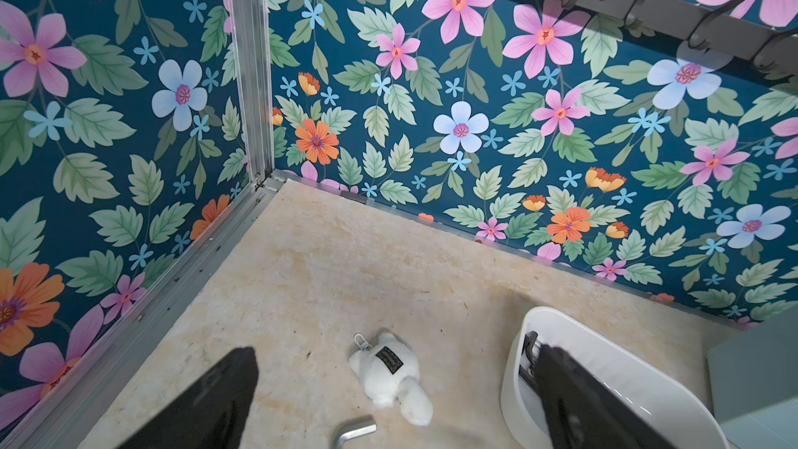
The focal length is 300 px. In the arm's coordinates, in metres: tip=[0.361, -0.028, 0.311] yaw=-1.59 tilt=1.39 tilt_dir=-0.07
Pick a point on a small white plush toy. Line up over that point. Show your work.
Small white plush toy: at (392, 368)
Going straight down, the gripper lands: below the image
Offset right in the image ≈ 0.050 m
Offset up in the image ≈ 0.109 m
Image right, in the arm's axes = (cos(yaw), sin(yaw)) = (cos(-1.59), sin(-1.59)) = (-0.019, -1.000)
Image up, in the arm's axes = (-sin(yaw), cos(yaw)) = (1.000, -0.019)
Move = offset right × image right + offset up × image up = 0.050 × (-0.019, -1.000) + 0.109 × (1.000, -0.019) = (0.108, -0.052) m
New position = tip + move = (0.361, -0.028) + (0.108, -0.052) = (0.469, -0.080) m
Distance to move = √(0.108² + (-0.052)²) = 0.120 m
Lined up to begin with (within 0.02 m)? 0.120 ≥ 0.02, so no
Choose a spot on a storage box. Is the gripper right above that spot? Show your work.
Storage box: at (591, 340)
Going straight down, the gripper lands: below the image
Offset right in the image ≈ 0.323 m
Offset up in the image ≈ 0.161 m
Image right, in the arm's axes = (cos(yaw), sin(yaw)) = (cos(-1.59), sin(-1.59)) = (-0.019, -1.000)
Image up, in the arm's axes = (-sin(yaw), cos(yaw)) = (1.000, -0.019)
Move = offset right × image right + offset up × image up = 0.323 × (-0.019, -1.000) + 0.161 × (1.000, -0.019) = (0.155, -0.326) m
New position = tip + move = (0.361, -0.028) + (0.155, -0.326) = (0.516, -0.354) m
Distance to move = √(0.155² + (-0.326)²) = 0.361 m
Lined up (within 0.02 m)? 0.361 ≥ 0.02, so no
